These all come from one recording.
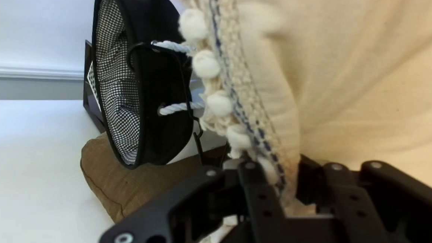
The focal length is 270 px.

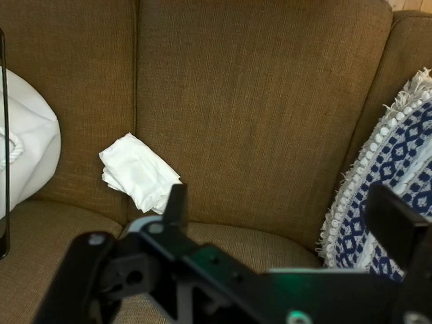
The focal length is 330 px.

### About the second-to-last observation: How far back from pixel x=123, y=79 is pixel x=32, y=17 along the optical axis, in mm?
1506 mm.

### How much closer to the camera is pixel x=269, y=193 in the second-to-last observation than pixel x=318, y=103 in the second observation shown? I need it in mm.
654 mm.

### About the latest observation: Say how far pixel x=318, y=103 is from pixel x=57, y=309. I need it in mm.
746 mm.

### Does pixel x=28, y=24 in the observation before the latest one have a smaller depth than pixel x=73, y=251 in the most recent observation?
No.

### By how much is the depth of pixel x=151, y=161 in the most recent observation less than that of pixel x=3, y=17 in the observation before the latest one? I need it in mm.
1275 mm.

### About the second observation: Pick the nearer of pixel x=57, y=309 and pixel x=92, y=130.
Pixel x=57, y=309.

